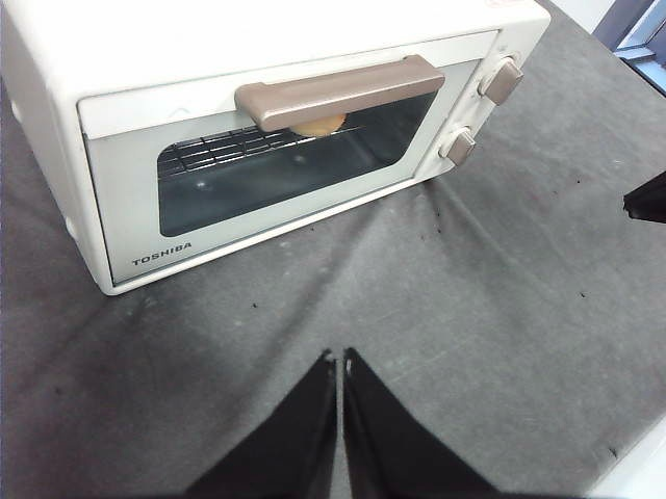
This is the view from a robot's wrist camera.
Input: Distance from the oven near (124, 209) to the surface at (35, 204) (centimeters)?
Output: 16.6
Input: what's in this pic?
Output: A white Toshiba toaster oven with its door closed sits on a dark grey surface, with a round tan item visible inside through the glass.
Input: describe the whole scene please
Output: A white toaster oven with a brownish handle and two knobs stands at the top left on a dark grey, slightly creased surface. Its door is shut, and a rounded tan item can be seen on the wire rack inside. Dark gripper fingers poke in at the bottom, with another black object at the right edge and something white in the lower right corner.
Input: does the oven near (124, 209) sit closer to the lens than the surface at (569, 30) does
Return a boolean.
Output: true
